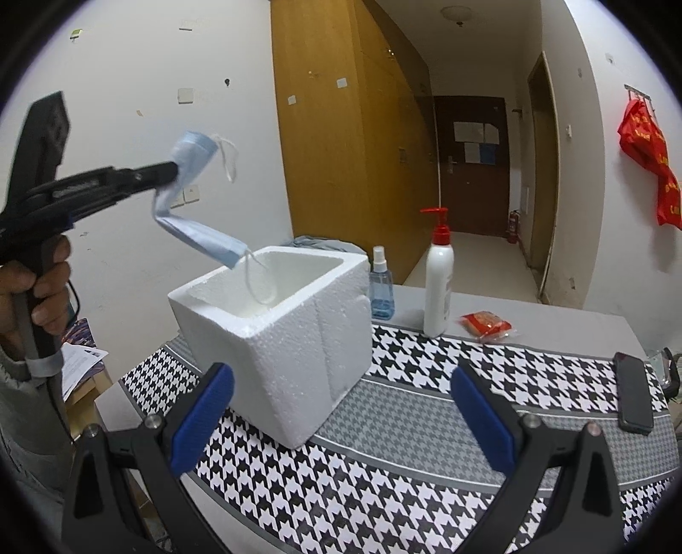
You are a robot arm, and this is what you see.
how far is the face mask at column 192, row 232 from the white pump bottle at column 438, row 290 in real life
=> 0.320m.
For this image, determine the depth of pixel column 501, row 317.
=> 0.416m.
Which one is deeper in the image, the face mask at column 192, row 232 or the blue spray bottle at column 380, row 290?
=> The blue spray bottle.
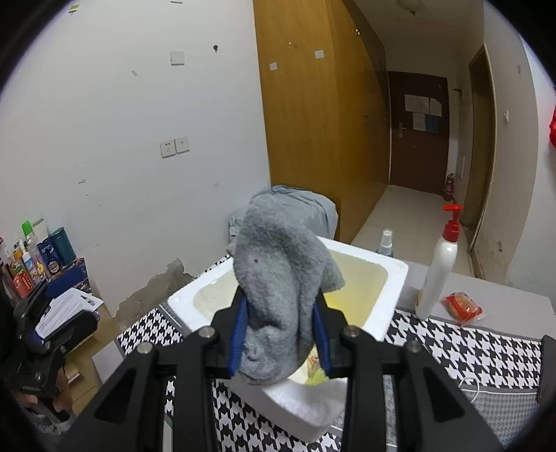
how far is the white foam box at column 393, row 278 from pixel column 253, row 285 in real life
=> 0.141m.
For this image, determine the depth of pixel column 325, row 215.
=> 1.355m.
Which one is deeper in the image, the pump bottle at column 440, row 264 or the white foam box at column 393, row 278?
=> The pump bottle.
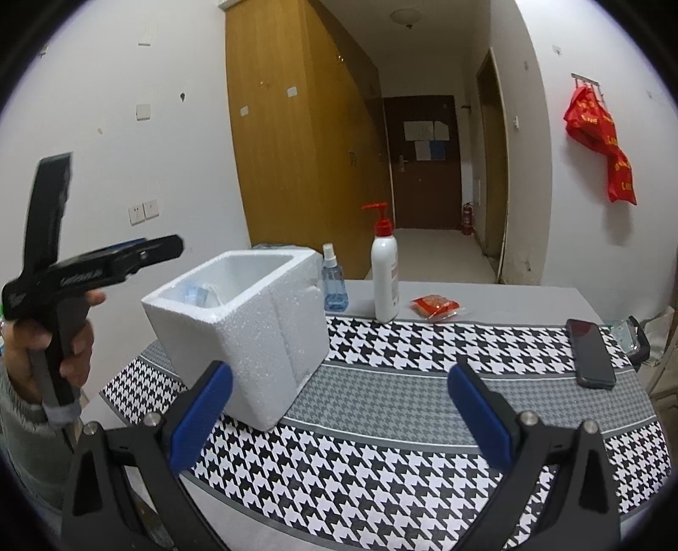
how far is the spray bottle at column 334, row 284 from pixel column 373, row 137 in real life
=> 2.764m.
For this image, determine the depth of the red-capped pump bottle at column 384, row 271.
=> 0.407m.
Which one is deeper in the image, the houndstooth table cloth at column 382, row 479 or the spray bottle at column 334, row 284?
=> The spray bottle.
